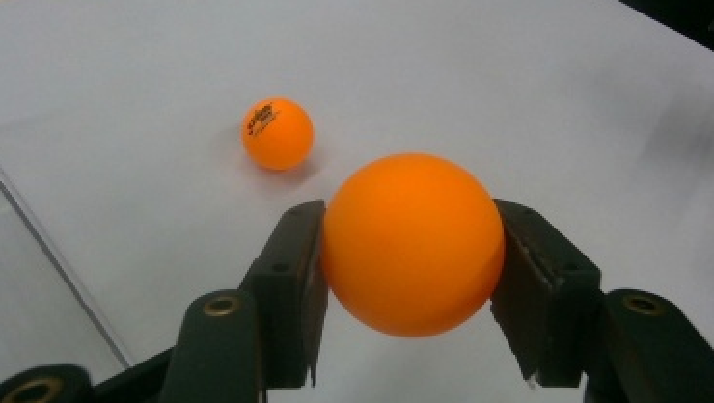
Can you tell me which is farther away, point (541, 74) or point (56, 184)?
point (541, 74)

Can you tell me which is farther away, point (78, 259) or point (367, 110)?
point (367, 110)

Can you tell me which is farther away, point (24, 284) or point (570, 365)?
point (24, 284)

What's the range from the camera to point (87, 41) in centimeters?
28.7

